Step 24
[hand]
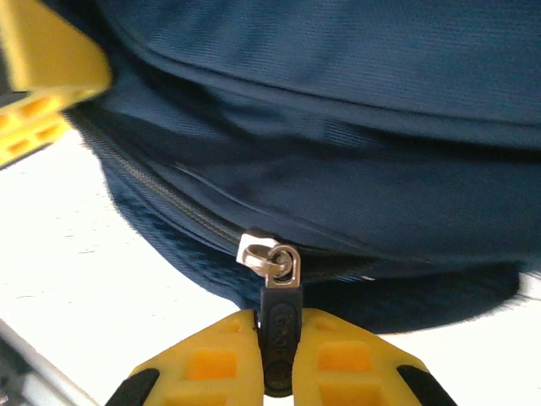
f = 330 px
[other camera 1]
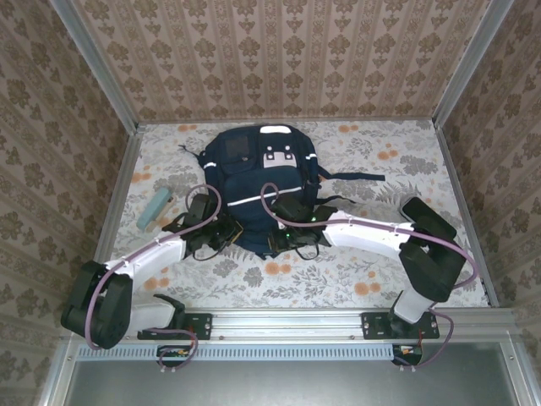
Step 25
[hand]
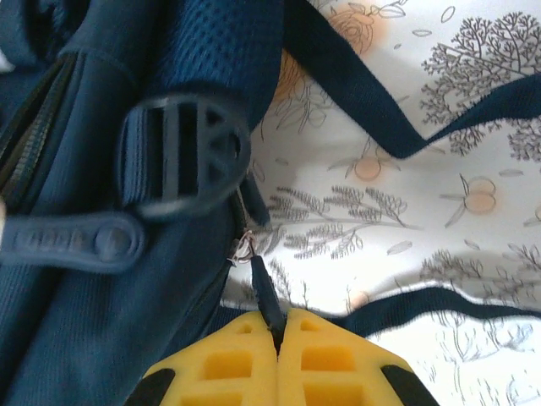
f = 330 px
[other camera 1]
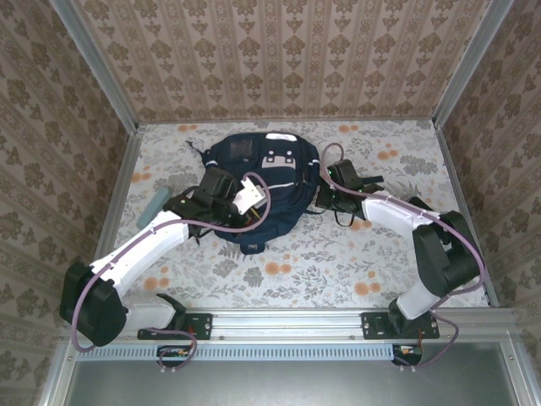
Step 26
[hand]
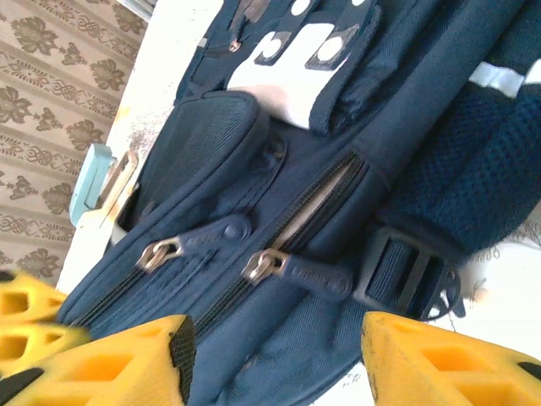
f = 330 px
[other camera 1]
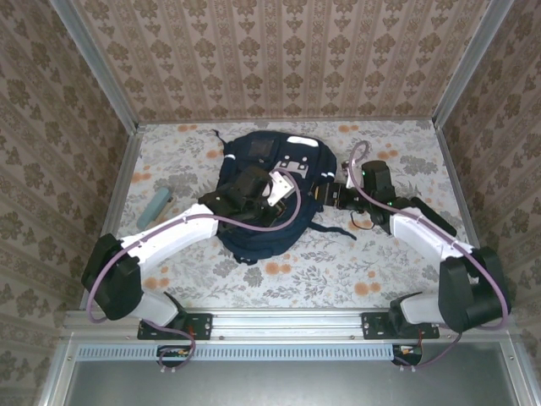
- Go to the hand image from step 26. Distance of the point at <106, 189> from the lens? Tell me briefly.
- The depth is 20.8 inches.
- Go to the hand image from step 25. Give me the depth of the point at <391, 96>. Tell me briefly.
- I'd estimate 5.9 inches.
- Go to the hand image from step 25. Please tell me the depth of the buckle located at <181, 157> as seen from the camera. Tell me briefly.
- Somewhere near 3.3 inches.
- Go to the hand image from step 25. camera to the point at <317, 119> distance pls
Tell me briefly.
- I'd estimate 6.4 inches.
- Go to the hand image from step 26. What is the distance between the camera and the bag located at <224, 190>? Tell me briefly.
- Looks like 5.7 inches.
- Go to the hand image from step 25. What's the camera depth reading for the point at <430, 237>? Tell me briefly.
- The point at <430, 237> sits about 5.6 inches away.
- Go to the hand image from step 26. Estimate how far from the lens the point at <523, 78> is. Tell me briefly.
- I'd estimate 5.0 inches.
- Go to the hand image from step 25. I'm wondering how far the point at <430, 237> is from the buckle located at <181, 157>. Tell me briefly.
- The distance is about 4.4 inches.
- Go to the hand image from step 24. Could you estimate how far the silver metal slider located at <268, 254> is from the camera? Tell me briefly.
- 3.4 inches.
